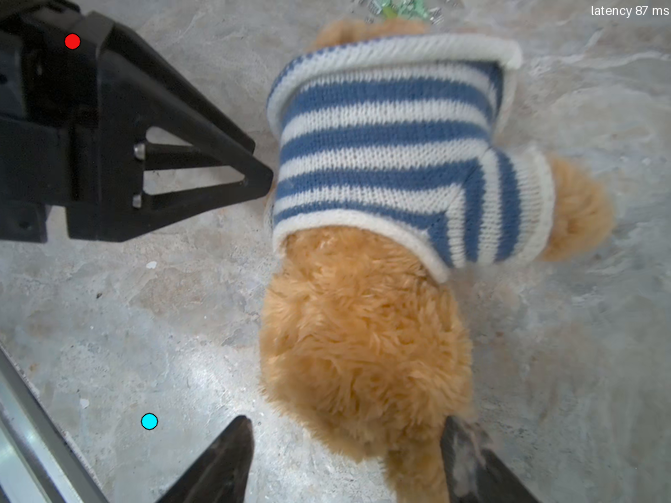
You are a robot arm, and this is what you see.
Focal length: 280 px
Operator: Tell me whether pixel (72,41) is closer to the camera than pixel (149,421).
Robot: Yes.
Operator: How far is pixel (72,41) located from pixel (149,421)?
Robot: 8.8 in or so.
